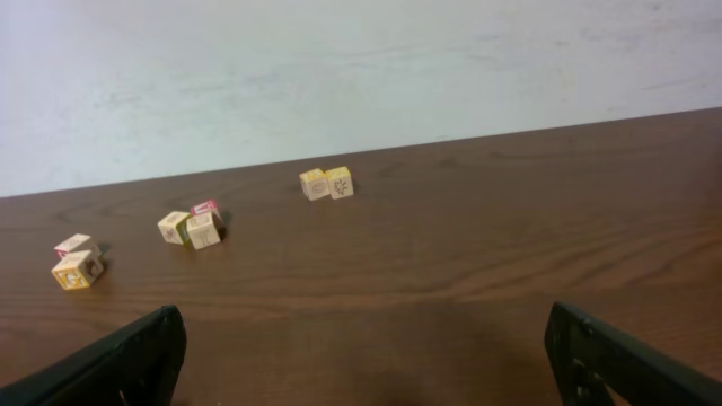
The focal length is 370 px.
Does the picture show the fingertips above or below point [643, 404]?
In the picture, the fingertips are above point [643, 404].

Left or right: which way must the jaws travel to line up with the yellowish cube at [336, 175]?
Left, as far as I can tell.

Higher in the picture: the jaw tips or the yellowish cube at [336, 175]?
The yellowish cube at [336, 175] is higher in the picture.

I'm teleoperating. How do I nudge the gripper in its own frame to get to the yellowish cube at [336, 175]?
Shift 3.0 centimeters to the left, 9.4 centimeters down and 37.2 centimeters forward.

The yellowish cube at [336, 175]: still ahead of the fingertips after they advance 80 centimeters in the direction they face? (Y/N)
N

